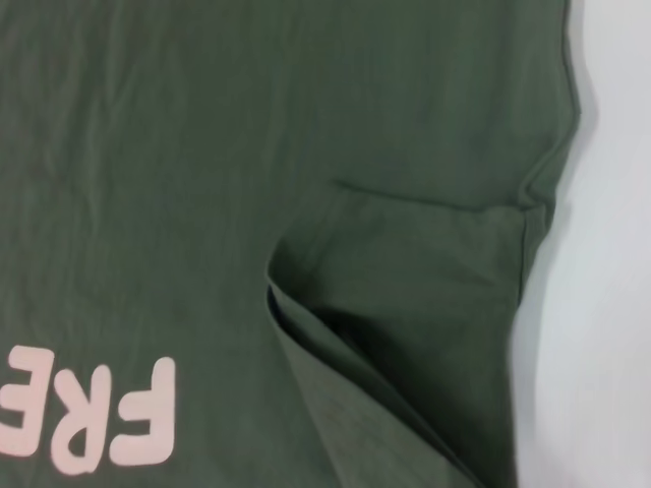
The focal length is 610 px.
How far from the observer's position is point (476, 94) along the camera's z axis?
0.266 meters

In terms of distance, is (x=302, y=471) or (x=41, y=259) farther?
(x=41, y=259)

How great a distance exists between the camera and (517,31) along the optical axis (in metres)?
0.268

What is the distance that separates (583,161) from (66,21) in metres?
0.317

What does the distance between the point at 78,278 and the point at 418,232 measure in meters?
0.186

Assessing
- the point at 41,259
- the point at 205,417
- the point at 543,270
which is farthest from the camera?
the point at 41,259

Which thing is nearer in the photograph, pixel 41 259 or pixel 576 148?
pixel 576 148

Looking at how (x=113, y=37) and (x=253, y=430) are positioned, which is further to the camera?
(x=113, y=37)

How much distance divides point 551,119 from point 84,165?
0.247 meters

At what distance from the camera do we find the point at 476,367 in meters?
0.234

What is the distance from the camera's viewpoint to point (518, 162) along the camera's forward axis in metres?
0.249

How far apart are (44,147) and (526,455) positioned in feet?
1.006

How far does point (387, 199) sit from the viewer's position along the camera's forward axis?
0.268 metres

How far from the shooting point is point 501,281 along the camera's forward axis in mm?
238

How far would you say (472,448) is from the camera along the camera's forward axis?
228mm

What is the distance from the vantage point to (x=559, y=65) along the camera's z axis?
255mm

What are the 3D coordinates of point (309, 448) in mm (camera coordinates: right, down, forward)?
(-9, 83, 255)

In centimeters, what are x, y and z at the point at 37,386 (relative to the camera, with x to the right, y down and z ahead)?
(-15.0, 7.2, 31.8)

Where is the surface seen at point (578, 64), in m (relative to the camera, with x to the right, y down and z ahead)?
(0.102, -0.075, 0.257)

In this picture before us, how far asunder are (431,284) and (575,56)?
0.113m

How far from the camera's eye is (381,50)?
293 millimetres

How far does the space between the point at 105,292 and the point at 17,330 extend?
2.30 inches

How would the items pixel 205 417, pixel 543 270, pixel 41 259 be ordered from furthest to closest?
pixel 41 259, pixel 205 417, pixel 543 270
